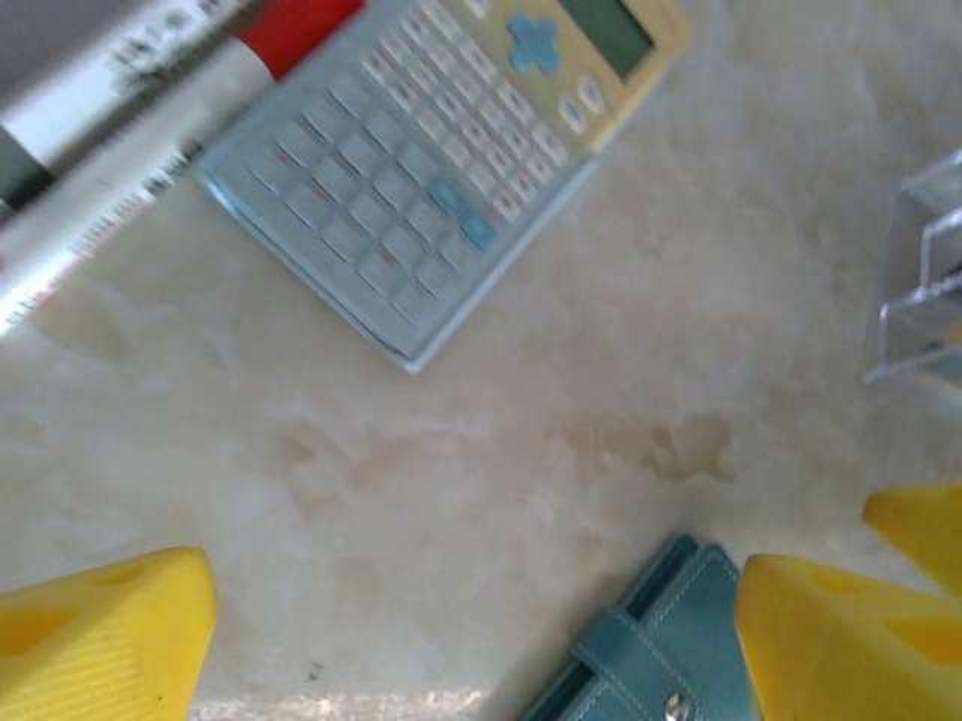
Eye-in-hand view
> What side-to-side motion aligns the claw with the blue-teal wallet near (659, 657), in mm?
right: 63 mm
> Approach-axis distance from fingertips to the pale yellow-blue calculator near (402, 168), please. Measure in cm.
10.7 cm
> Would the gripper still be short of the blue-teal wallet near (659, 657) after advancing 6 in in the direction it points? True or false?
false
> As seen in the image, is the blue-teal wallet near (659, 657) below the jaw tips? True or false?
true
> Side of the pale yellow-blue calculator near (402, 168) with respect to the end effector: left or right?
left
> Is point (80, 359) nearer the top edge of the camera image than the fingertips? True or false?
true
